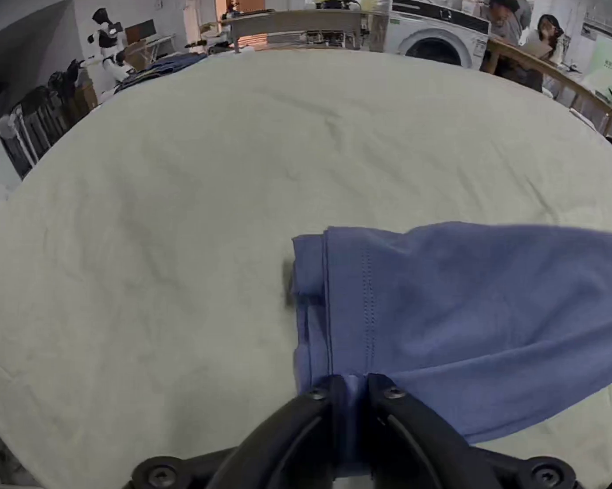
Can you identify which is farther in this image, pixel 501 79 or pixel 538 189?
pixel 501 79

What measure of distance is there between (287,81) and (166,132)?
0.717ft

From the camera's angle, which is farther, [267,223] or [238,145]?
[238,145]

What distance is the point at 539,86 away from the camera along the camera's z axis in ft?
4.234

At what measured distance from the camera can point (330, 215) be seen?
0.173 meters

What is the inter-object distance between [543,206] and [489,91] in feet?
1.576

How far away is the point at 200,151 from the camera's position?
24.2 cm

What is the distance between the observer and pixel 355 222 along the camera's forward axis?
0.169m

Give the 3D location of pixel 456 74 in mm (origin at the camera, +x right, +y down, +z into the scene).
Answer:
(411, -519, 543)

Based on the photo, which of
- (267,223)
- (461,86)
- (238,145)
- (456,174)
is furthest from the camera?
(461,86)

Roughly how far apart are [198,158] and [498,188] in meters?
0.293

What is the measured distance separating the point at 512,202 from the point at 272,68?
52.8 cm

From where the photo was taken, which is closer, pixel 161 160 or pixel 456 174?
pixel 456 174

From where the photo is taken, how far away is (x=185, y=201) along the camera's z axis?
194 millimetres

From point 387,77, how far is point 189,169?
1.348 ft

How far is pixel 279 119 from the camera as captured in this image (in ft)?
0.897

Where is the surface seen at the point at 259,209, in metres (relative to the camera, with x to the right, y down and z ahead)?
(-0.034, -0.025, 0.181)

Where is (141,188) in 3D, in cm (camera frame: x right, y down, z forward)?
(-16.2, -5.6, 21.4)

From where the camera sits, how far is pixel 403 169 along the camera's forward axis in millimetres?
204

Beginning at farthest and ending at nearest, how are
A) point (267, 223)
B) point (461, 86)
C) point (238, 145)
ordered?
point (461, 86) → point (238, 145) → point (267, 223)

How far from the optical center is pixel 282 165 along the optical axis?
213 mm

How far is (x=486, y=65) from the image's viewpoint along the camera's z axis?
1032 millimetres

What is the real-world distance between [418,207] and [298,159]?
0.110 m
